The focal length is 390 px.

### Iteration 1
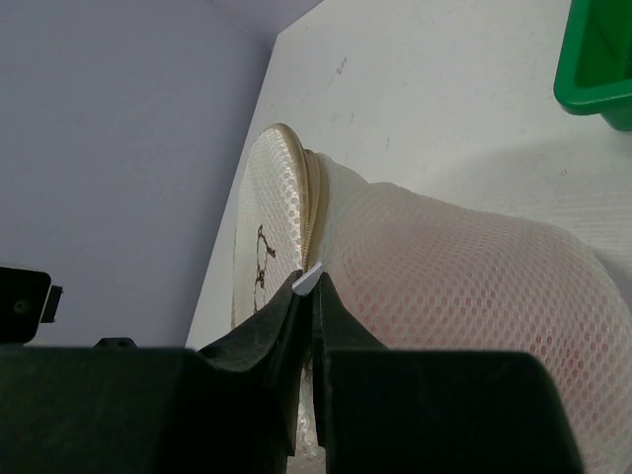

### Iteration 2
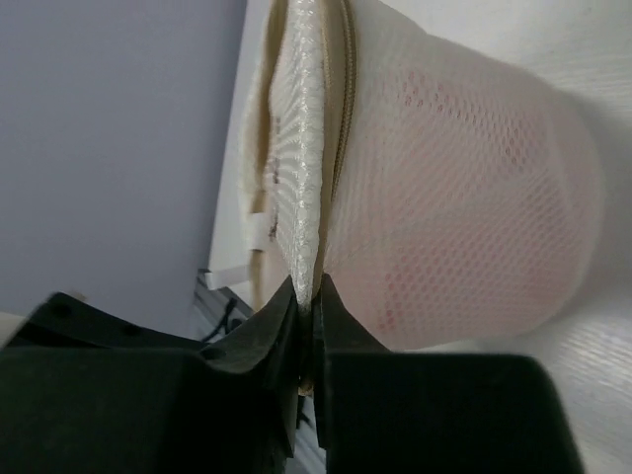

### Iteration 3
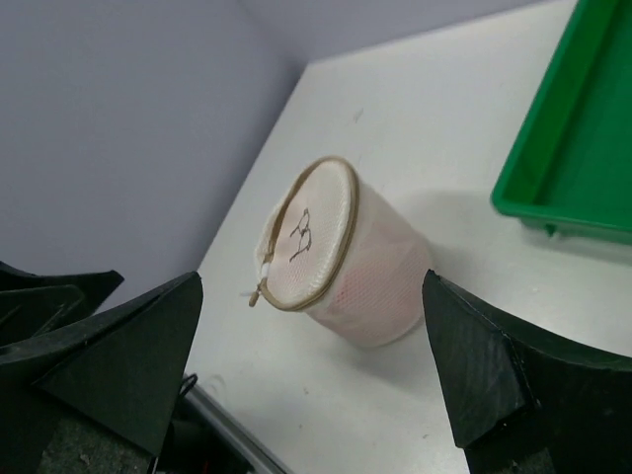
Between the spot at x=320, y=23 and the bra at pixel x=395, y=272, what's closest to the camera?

The bra at pixel x=395, y=272, it seems.

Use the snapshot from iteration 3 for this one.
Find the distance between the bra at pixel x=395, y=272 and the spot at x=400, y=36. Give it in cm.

That's roughly 52.8 centimeters.

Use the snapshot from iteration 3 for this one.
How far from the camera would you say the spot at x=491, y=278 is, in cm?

The camera is 40.9 centimeters from the spot at x=491, y=278.

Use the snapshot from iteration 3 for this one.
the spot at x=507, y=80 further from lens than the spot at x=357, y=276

yes

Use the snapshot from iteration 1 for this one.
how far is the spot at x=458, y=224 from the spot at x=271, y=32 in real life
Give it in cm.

It comes to 72.5 centimeters.

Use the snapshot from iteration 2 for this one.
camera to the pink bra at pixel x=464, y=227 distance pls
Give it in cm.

The pink bra at pixel x=464, y=227 sits about 15.8 centimeters away.

